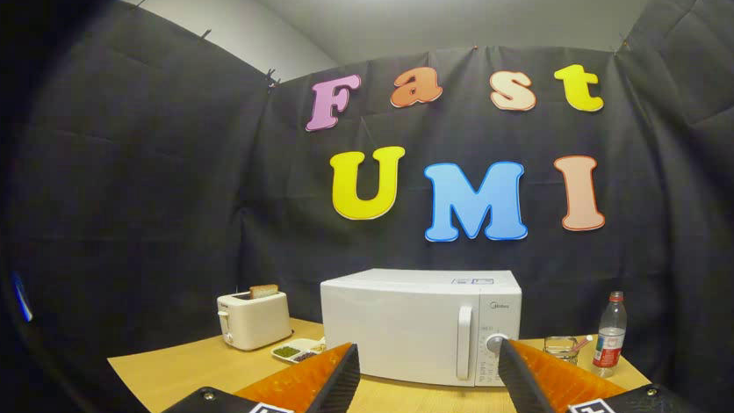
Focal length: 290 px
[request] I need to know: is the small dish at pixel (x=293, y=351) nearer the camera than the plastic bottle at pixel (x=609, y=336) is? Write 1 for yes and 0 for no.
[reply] 0
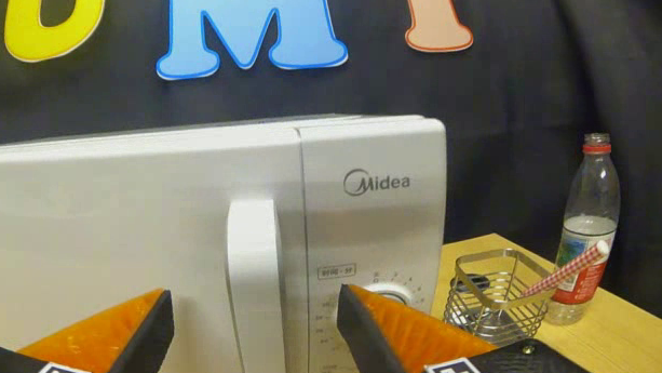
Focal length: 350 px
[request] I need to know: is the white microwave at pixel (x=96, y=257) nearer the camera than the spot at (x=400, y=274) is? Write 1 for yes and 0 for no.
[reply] 1
